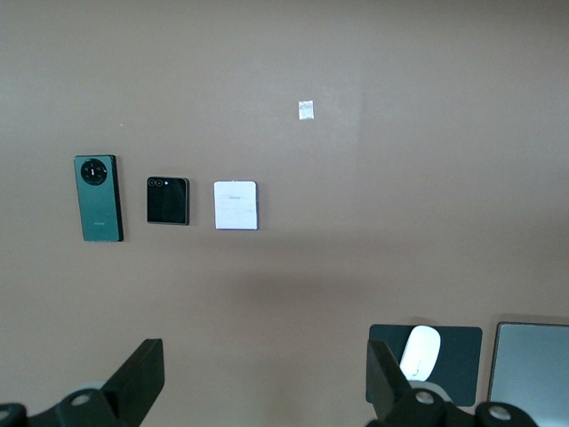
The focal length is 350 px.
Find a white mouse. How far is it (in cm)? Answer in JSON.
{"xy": [420, 358], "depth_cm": 62.8}
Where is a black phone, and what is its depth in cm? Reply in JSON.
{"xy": [166, 191], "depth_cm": 61.2}
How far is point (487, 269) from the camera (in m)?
0.61
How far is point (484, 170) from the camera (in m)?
0.59
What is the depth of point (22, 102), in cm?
60.6
